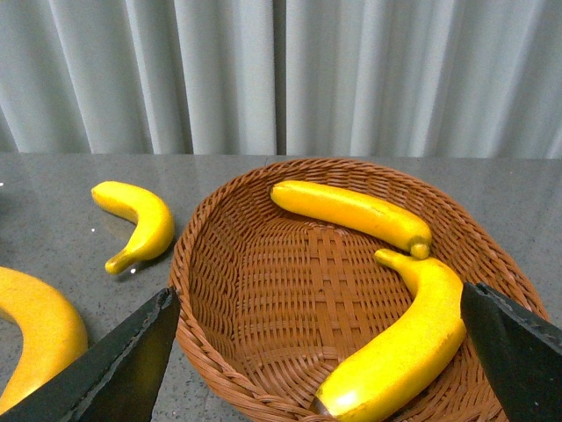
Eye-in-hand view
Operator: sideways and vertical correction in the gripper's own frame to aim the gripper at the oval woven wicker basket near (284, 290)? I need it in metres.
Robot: 0.006 m left, 0.145 m down
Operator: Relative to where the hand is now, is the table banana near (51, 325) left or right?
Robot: left
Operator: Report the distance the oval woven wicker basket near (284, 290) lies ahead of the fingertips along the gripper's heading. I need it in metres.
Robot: 0.161 m
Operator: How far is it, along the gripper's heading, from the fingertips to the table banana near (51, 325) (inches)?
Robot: 3.9 in
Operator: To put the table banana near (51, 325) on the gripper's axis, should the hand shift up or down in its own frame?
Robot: down
